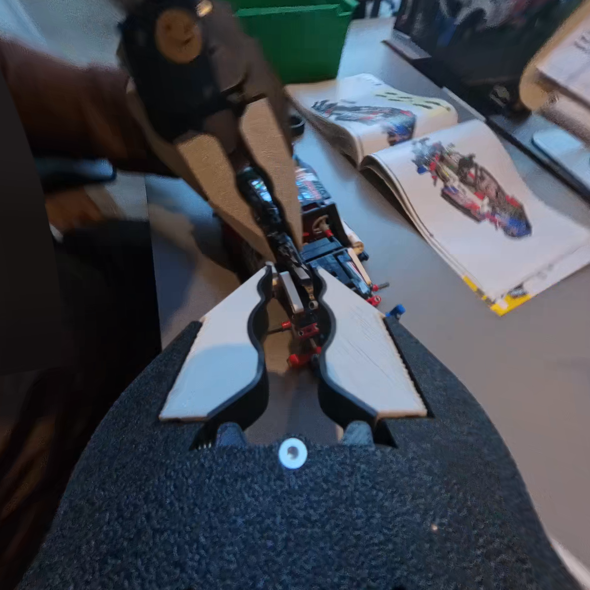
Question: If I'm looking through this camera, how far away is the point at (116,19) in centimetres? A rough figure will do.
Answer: 259

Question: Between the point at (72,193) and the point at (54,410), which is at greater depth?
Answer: point at (72,193)

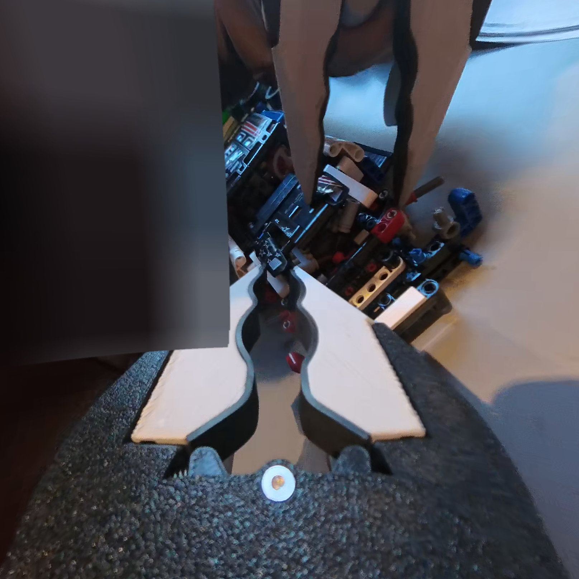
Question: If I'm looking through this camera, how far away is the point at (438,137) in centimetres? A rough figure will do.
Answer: 19

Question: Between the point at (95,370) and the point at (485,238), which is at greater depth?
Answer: point at (95,370)

